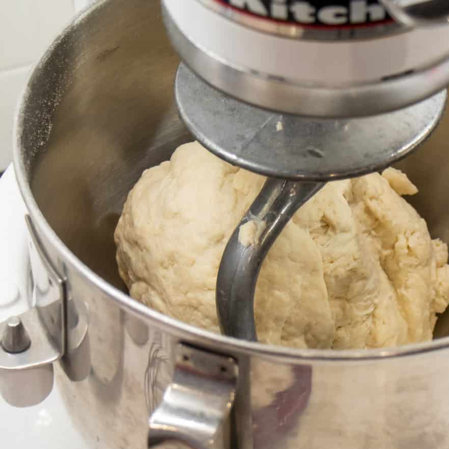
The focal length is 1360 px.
Question: For this photo, is the dough hook or the bread dough closer to the camera?
Answer: dough hook

Question: Distance from the dough hook at [287, 169] to the bread dough at [308, 264]? Give it in centimetres. Leave out the unit.
Answer: 15.9

